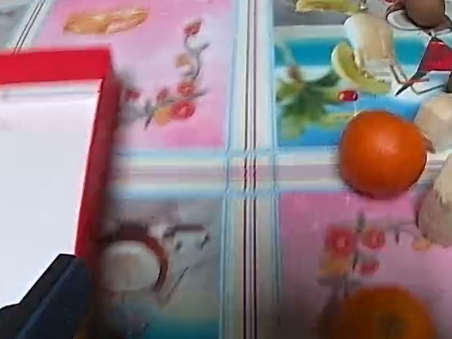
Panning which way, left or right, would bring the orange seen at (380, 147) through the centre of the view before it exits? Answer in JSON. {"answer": "right"}
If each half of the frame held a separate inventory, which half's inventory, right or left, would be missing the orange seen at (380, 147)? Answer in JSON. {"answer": "left"}
